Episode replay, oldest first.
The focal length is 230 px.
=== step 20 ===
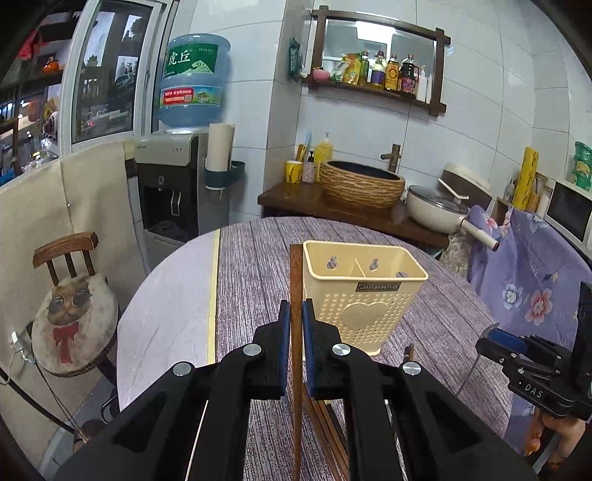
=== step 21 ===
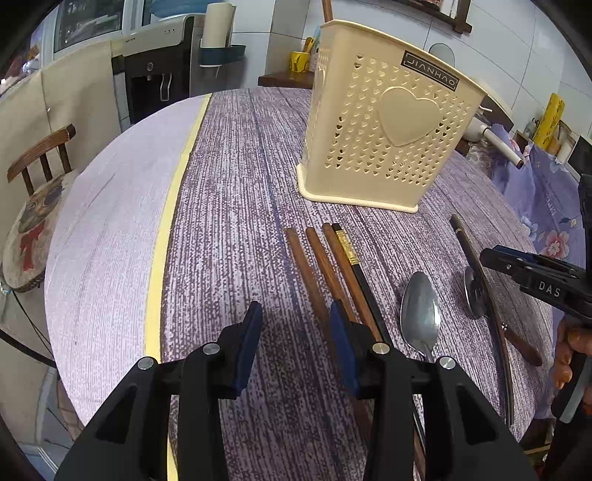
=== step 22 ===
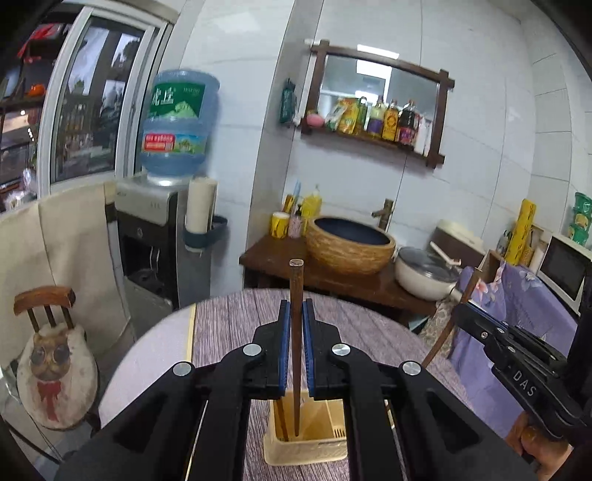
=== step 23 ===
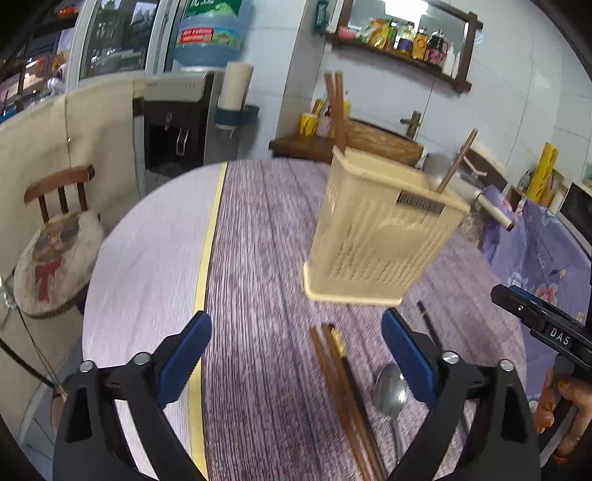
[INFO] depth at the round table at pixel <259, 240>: 309 millimeters.
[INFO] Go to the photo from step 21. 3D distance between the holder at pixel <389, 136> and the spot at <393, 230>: 84 millimeters.
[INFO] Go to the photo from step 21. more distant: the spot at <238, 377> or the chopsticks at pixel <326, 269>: The chopsticks at pixel <326, 269>.
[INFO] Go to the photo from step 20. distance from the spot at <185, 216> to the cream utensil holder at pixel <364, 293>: 744 millimeters.
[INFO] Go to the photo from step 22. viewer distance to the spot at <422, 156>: 886 millimeters.
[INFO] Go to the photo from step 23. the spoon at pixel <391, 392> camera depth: 160 millimeters.
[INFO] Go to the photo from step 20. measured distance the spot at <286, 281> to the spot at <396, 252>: 220 millimeters.
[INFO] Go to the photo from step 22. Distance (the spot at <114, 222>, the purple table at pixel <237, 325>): 665 millimeters.
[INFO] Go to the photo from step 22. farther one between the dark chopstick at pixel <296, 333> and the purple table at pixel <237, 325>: The purple table.
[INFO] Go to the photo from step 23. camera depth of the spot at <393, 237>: 193 millimeters.
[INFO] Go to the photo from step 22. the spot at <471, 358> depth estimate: 602 millimeters.
